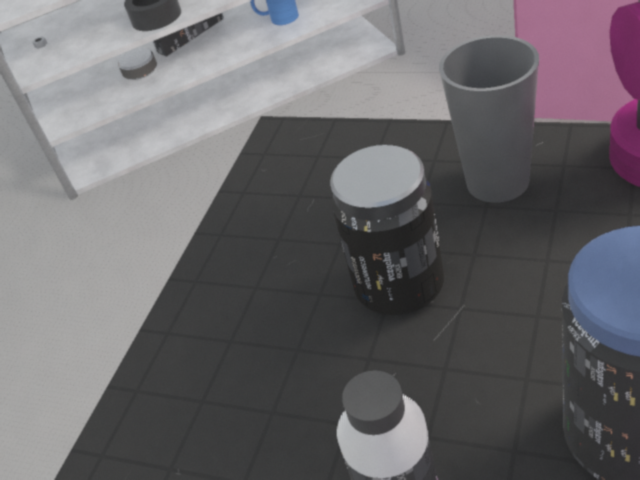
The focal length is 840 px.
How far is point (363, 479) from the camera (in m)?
0.435
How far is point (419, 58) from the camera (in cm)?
201.4
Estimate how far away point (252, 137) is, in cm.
76.7
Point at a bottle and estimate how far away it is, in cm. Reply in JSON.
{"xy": [383, 431], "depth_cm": 41.4}
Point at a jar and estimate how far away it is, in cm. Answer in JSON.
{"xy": [388, 229], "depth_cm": 51.7}
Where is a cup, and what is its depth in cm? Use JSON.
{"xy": [492, 112], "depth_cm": 57.1}
